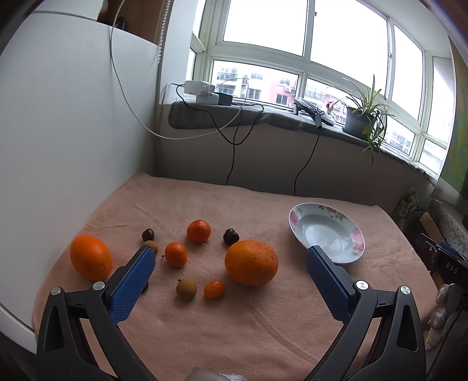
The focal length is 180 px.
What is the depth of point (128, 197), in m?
0.364
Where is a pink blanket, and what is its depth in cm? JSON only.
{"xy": [272, 332], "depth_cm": 16.8}
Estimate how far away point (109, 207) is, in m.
0.317
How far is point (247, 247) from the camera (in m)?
0.223
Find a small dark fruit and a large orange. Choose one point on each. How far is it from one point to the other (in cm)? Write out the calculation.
Small dark fruit: at (231, 237), depth ~ 29.3 cm
Large orange: at (251, 261), depth ~ 20.6 cm
Difference across the image ~ 2.5 cm
Depth difference = 29.3 - 20.6 = 8.7 cm
Straight-line distance = sqrt(difference across the image**2 + depth difference**2) = sqrt(2.5**2 + 8.7**2) = 9.1 cm
